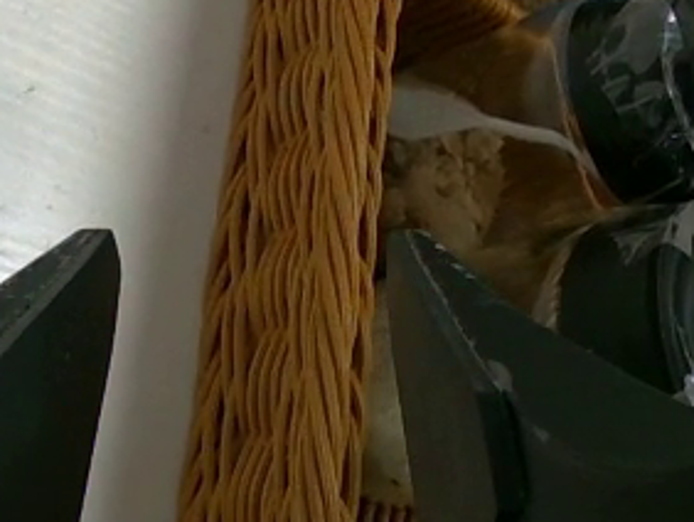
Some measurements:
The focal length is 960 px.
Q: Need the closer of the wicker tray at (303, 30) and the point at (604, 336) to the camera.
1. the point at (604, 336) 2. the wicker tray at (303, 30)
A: 1. the point at (604, 336)
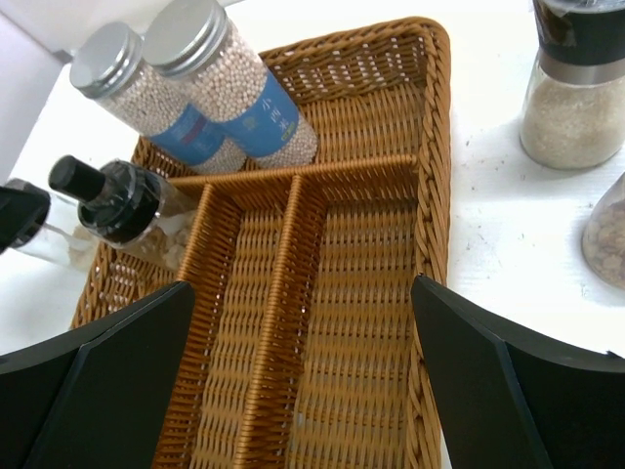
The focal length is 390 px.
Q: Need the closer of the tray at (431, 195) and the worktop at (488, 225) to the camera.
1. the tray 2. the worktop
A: 1. the tray
